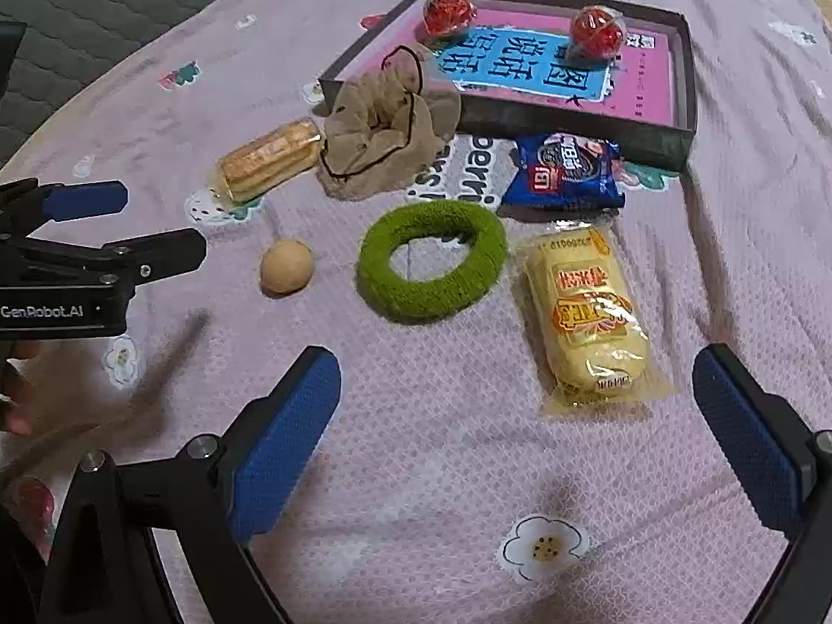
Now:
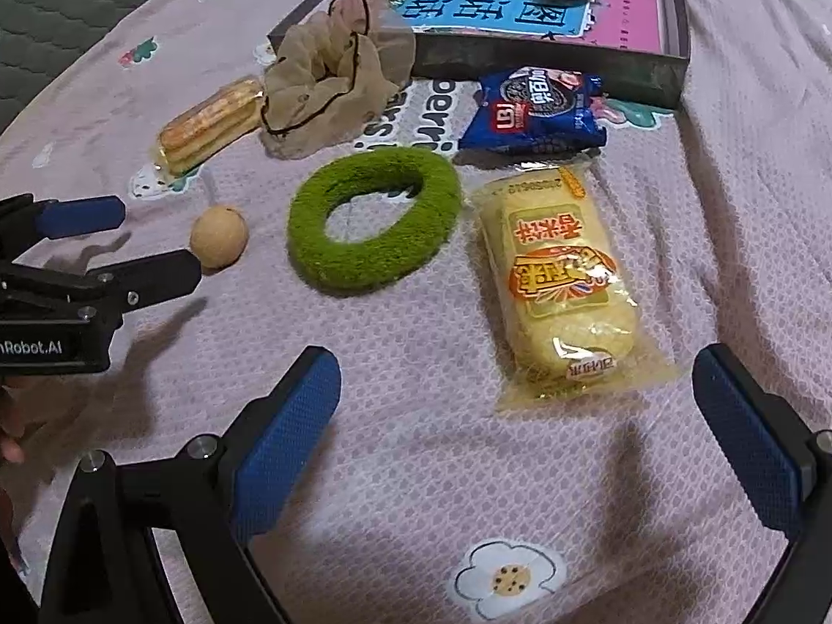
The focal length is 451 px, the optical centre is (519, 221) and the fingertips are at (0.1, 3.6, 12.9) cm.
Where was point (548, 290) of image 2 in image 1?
[582, 325]
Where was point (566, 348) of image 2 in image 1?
[595, 368]
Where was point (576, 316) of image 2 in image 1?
[603, 345]
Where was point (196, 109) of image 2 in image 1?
[255, 145]
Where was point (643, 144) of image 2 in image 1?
[653, 205]
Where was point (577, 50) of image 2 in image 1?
[600, 119]
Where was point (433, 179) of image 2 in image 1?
[486, 231]
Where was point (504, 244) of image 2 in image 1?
[547, 289]
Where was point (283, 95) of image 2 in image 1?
[340, 141]
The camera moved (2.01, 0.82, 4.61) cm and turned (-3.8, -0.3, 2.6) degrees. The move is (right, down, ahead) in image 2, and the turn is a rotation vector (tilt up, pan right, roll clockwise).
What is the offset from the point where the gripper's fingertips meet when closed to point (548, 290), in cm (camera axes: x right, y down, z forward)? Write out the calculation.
Match in image 1: (582, 325)
Lens distortion: small
With the camera's turn undone = (582, 325) rotated by (3.8, 0.3, -2.6) degrees = (588, 291)
Disparity in x = 588 − 548 = 40 px
Pixels from centre = 588 − 519 = 69 px
Depth = (focal length × move right − pixels from centre × move ahead) / disparity = (451 × 2.01 − 69 × 4.61) / 40 = (906.51 − 318.09) / 40 = 588.42 / 40 = 14.7 cm
Right of the camera = (x − centre x) × depth / focal length = (548 − 519) × 14.7 / 451 = 0.9 cm
Down from the camera = (y − centre y) × depth / focal length = (290 − 221) × 14.7 / 451 = 2.2 cm
From the fingertips = (right, down, depth) − fingertips = (0.9, 2.2, 14.7) − (0.1, 3.6, 12.9) = (0.8, -1.4, 1.8) cm
Would closing now pinch that exact spot? no
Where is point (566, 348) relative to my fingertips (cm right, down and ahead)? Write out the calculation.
Match in image 1: (595, 368)
Lens distortion: too large to triangulate
Depth by eye ≈ 13.2 cm
Right of the camera = (x − centre x) × depth / focal length = (566 − 519) × 13.2 / 451 = 1.4 cm
Down from the camera = (y − centre y) × depth / focal length = (348 − 221) × 13.2 / 451 = 3.7 cm
From the fingertips = (right, down, depth) − fingertips = (1.4, 3.7, 13.2) − (0.1, 3.6, 12.9) = (1.3, 0.1, 0.3) cm
Would closing now pinch that exact spot? yes
